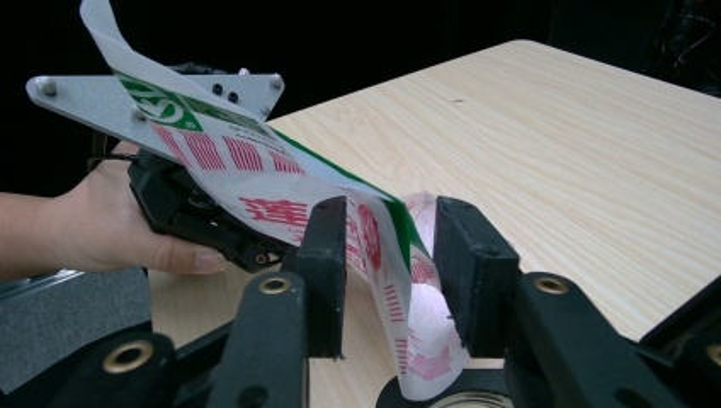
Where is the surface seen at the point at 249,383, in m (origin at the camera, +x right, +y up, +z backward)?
(-0.014, -0.023, -0.048)

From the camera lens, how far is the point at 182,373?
0.063 metres

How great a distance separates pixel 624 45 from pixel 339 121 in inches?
53.11

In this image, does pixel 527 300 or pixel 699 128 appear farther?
pixel 699 128

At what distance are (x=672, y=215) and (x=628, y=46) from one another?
1340 mm

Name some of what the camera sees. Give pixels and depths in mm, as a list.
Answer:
- bag [281,196]: 147 mm

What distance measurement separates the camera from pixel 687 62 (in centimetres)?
150.1

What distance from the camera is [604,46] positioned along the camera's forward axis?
131.8 cm

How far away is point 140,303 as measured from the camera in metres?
1.080

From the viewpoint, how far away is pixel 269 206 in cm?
15.0

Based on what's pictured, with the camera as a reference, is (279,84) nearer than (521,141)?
Yes

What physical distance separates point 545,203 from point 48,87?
327 mm

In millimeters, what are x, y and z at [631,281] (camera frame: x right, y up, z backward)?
(185, -53, -250)

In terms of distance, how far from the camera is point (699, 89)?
58.96 inches

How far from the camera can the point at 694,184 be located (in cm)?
31.1

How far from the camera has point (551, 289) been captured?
6.8 cm

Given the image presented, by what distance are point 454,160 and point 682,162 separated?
0.202 meters

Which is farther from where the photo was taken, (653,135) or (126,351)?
(653,135)
